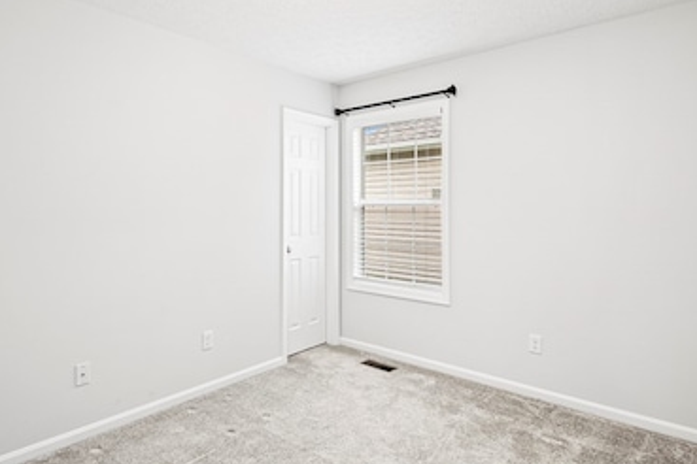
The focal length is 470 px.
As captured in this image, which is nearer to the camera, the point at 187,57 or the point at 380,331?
the point at 187,57

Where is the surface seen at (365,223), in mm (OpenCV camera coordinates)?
(121, -101, 4417)

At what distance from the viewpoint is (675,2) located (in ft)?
9.35

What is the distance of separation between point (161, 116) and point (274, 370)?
215cm

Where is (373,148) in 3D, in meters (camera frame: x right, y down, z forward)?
(0.19, -0.80, 4.35)

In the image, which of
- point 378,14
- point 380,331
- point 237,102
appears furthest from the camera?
point 380,331

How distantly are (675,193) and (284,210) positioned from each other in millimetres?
2616

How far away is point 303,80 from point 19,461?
10.9ft

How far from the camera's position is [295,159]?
161 inches

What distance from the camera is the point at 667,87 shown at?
2.93 m

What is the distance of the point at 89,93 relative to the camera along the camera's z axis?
2.51m

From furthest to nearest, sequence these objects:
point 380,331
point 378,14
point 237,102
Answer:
point 380,331 > point 237,102 > point 378,14

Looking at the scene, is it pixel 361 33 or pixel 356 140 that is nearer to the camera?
pixel 361 33

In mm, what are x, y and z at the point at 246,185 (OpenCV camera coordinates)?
(-819, -373, 3547)

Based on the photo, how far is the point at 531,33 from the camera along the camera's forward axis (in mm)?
3254

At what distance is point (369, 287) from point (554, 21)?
2.52 meters

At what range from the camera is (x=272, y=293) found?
3.84m

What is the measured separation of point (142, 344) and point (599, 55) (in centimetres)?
346

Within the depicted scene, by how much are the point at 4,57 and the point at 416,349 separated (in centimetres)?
352

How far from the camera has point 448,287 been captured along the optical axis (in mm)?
3859

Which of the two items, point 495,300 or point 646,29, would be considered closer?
point 646,29

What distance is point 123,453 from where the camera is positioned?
8.10 feet

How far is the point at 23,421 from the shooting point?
2338 mm
